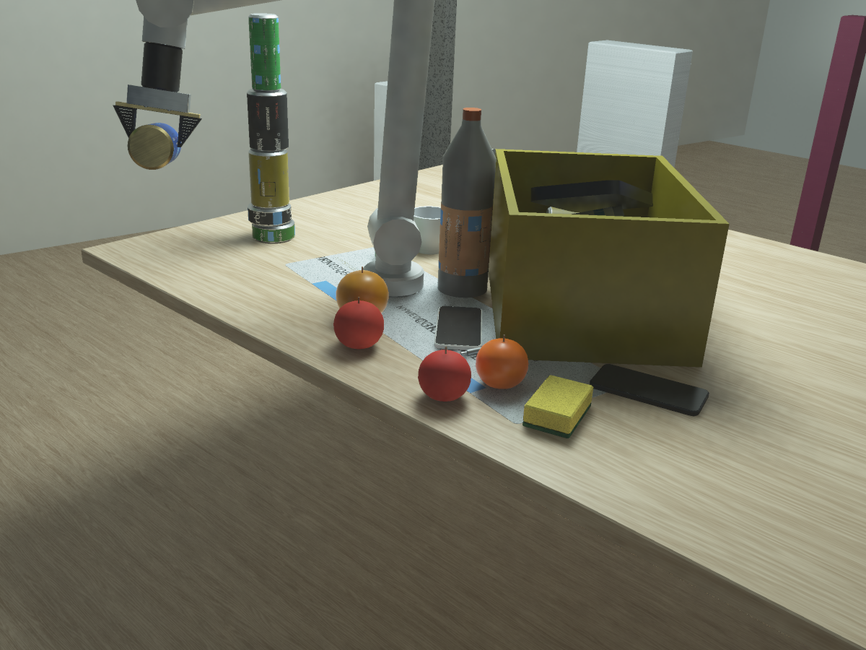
1. Is distance camera to the bottle near (466, 210) smaller than 1.1 m?
No
2. Along the optical axis, what's the offset from the tray near (592, 196) to the can near (274, 233) (m)? Just the number.
0.42
3. When you look at this picture and think about how far things are from the camera, which would you say is nearer, pixel (668, 214) or pixel (506, 362)?
pixel (506, 362)
4. Please determine how far apart the bottle near (466, 210) and the tray near (592, 196) are. I need it in m. Just the number.
0.23
5. which is deeper pixel (576, 226) or pixel (833, 503)
pixel (576, 226)
6. distance camera pixel (242, 307)
I need it in m. Just the number.
1.37
7. How far is the can near (274, 233) away from pixel (681, 133) (m)? Just the number.
4.42
